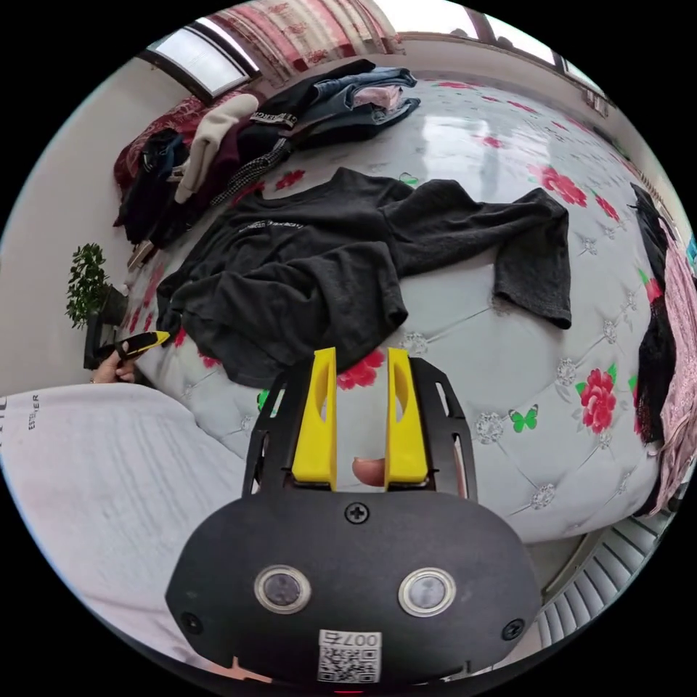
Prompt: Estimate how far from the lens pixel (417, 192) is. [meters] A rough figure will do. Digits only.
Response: 0.20

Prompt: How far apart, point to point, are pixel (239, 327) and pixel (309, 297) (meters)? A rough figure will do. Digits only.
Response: 0.12

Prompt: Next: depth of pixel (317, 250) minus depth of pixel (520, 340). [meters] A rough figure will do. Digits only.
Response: 0.09

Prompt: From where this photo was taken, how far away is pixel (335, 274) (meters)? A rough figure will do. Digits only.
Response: 0.23

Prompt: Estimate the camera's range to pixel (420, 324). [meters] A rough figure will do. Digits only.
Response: 0.21

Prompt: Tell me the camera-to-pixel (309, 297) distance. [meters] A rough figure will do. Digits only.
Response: 0.24

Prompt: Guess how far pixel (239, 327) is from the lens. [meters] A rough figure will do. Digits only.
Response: 0.27

